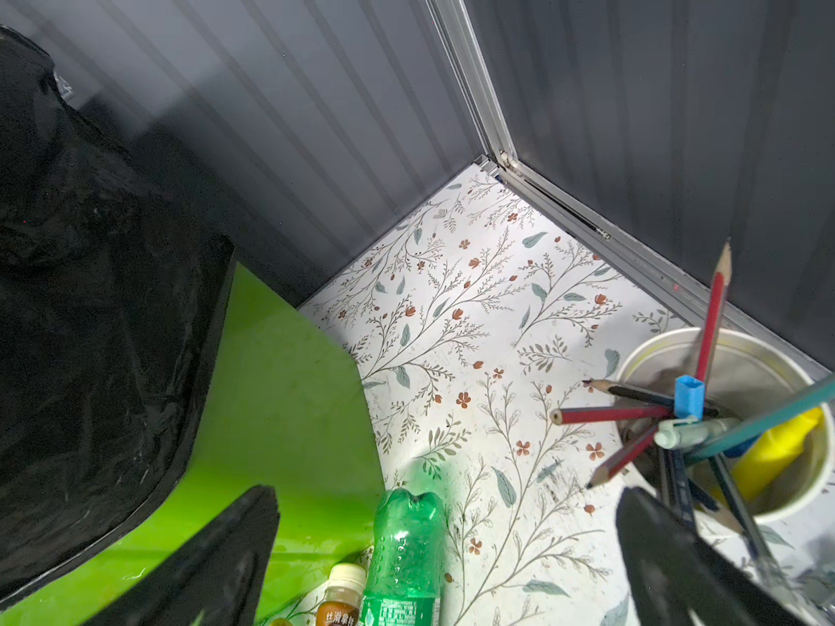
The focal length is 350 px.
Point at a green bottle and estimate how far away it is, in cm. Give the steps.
Location: (408, 559)
Edges: (372, 556), (443, 562)
Size in the image = √((443 − 372)² + (562 − 556)²) = 71 px
Physical size ≈ 5.7 cm
Depth = focal length × physical size ÷ size in the image = 350 × 5.7 ÷ 71 = 28.1 cm
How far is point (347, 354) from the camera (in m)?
0.463
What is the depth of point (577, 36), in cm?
30.0
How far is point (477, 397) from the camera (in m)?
0.371
